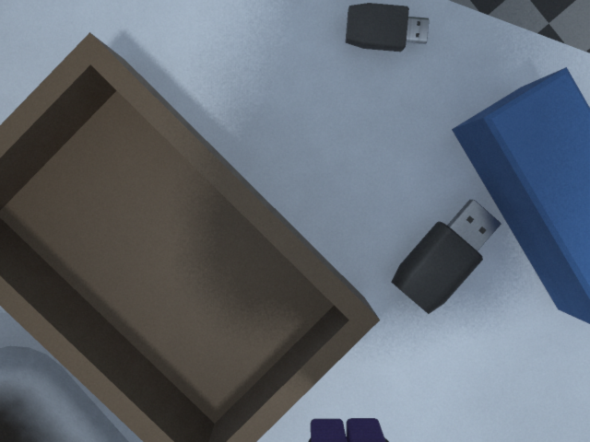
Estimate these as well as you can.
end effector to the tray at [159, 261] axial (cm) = 5.2
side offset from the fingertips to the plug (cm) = right: 1.6
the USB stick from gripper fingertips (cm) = 7.0
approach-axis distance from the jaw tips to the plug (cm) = 5.0
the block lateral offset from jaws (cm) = right: 5.5
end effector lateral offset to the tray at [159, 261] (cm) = left: 5.6
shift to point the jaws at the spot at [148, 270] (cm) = left: 6.0 / up: 3.2
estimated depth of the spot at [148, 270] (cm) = 18.7
